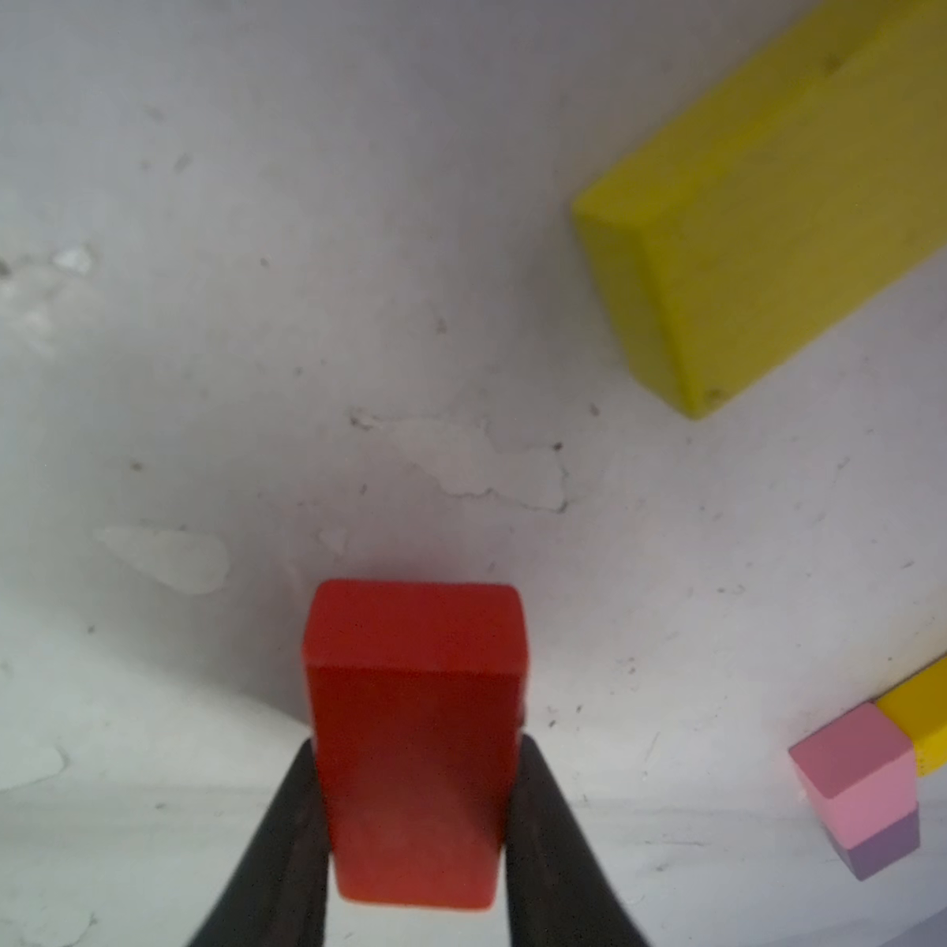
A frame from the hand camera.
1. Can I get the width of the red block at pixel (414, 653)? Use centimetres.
2.8
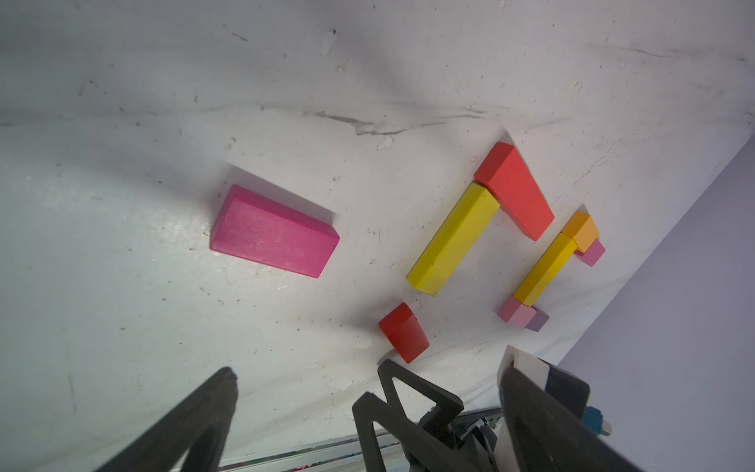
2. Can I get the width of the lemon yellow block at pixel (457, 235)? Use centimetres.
3.1
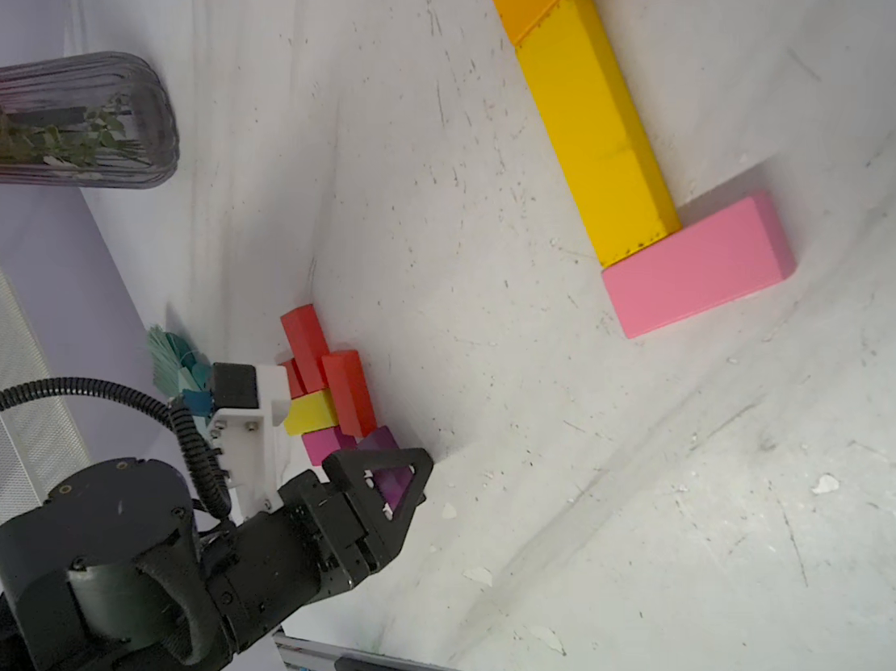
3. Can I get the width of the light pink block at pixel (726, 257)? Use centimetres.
2.8
